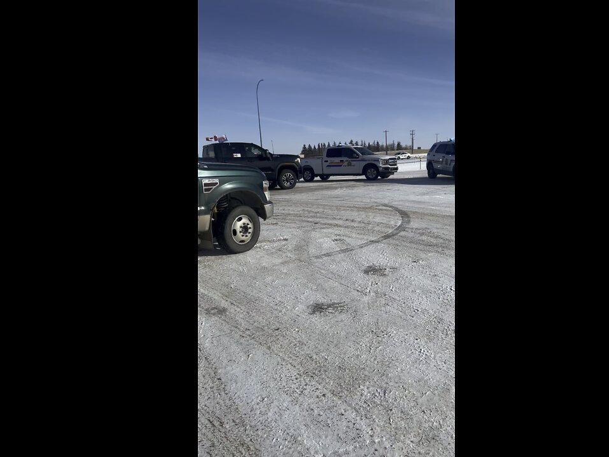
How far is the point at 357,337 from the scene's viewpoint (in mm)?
3720

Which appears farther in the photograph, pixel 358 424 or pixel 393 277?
pixel 393 277

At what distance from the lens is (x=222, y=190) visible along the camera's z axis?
6.46 m

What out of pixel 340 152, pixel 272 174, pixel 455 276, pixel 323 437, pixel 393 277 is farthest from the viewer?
pixel 340 152

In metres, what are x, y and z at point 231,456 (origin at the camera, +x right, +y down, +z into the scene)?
(-0.35, 1.10, 2.33)

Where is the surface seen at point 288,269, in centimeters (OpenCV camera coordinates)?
(-20, 51, 601)

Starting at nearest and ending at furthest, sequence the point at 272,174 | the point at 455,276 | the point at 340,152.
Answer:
1. the point at 455,276
2. the point at 272,174
3. the point at 340,152

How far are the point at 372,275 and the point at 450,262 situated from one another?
4.03 ft

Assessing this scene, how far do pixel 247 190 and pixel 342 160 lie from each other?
1582cm

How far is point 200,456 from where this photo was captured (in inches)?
92.2

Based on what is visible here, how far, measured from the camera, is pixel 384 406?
2.70 meters

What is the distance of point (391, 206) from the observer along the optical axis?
12.0m

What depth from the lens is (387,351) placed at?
11.2 feet

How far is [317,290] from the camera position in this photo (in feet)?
16.6

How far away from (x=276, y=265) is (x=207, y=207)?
3.79ft

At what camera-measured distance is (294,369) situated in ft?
10.5

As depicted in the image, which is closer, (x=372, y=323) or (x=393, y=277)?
(x=372, y=323)

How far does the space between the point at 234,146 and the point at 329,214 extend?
7515 mm

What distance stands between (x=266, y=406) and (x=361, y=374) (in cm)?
68

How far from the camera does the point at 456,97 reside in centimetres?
121

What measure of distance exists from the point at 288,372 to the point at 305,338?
593 mm

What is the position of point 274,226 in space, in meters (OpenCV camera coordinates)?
(-0.59, -0.04, 9.41)
